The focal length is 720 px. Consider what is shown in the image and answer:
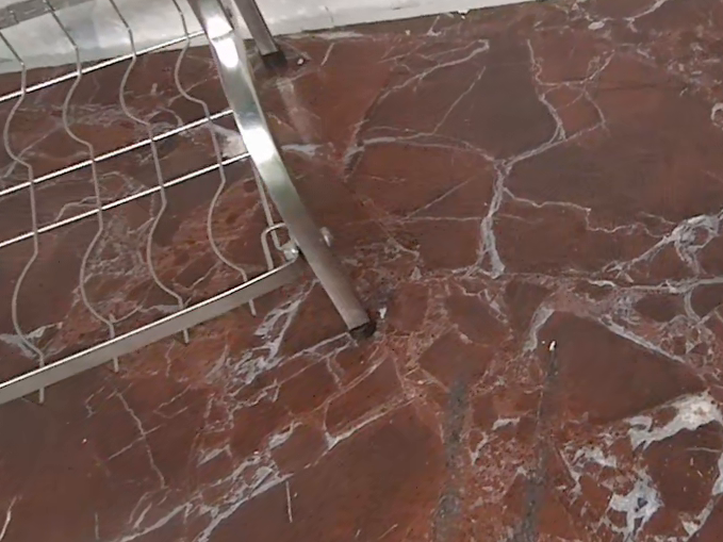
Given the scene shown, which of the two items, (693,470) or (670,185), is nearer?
(693,470)

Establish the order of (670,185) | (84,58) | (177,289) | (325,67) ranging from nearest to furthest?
(670,185)
(177,289)
(325,67)
(84,58)

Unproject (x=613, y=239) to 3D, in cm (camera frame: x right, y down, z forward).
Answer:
(15.3, -1.8, 42.0)

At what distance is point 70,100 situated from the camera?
1.969 ft

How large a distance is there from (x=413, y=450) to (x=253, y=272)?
154 millimetres

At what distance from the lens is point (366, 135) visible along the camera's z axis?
51.4cm

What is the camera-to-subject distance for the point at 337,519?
1.267ft

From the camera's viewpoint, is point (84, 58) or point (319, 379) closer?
point (319, 379)

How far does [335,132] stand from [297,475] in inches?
8.77

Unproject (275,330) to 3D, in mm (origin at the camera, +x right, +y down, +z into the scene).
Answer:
(-43, 33, 455)

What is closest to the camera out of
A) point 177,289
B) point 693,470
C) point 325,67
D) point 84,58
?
point 693,470

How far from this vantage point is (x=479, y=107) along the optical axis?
0.50 m

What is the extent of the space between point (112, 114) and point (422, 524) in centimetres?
36.4

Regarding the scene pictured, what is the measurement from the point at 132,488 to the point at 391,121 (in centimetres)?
25.7

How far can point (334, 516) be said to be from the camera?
15.25 inches

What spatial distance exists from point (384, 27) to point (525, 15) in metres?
0.11

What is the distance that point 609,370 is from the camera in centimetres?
38.0

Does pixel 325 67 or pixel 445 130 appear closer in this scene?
pixel 445 130

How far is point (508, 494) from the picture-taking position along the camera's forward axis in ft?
1.20

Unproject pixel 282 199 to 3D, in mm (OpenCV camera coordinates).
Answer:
(-30, -30, 345)

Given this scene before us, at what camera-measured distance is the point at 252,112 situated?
33.5 centimetres

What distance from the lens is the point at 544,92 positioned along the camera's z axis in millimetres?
493

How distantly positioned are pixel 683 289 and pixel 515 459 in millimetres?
135
